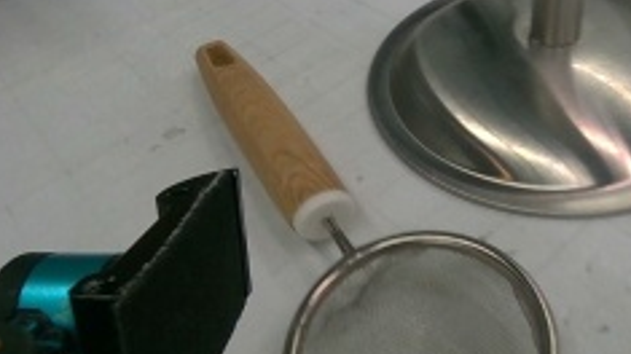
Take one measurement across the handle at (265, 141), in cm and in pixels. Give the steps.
Real size ≈ 2.1 cm
Endpoints: (245, 155), (296, 120)
Apparent size = sqrt((296 - 245)^2 + (155 - 120)^2) = 62 px
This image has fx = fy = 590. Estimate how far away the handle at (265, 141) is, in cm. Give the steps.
Depth = focal length * real size / apparent size = 590 * 2.1 / 62 = 20.0 cm
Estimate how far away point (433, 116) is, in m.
0.217
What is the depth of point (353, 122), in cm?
22.6
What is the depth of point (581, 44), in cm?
22.4
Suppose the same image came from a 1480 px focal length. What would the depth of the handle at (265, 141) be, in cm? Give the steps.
Depth = focal length * real size / apparent size = 1480 * 2.1 / 62 = 50.1 cm
